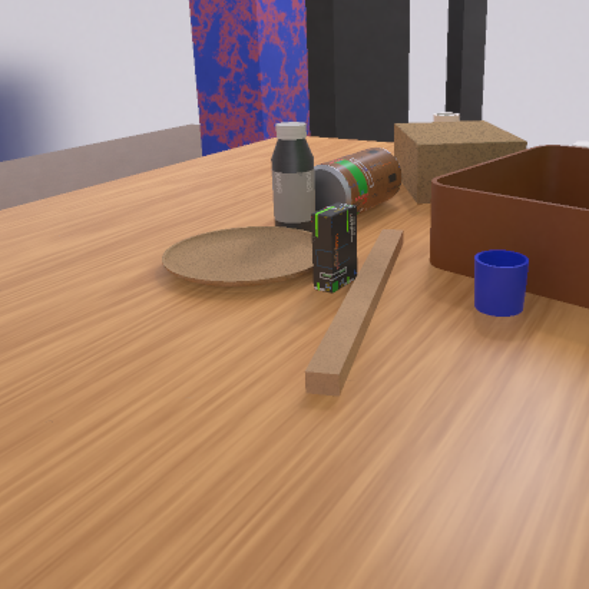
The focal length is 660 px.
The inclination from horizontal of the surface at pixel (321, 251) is 90 deg.
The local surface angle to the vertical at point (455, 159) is 0 deg.
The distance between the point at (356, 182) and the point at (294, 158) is 7.7 cm.
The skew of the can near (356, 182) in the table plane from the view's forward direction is 37 deg.
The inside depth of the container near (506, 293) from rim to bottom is 3.4 cm.
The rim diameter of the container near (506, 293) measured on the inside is 3.5 cm.
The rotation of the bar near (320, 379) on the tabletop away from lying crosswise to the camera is 74 deg.
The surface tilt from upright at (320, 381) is 0 deg.
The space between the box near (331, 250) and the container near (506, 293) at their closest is 10.4 cm.
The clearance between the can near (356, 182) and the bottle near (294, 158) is 0.6 cm.
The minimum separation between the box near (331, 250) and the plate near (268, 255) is 1.3 cm.
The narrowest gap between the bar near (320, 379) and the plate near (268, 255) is 3.6 cm.
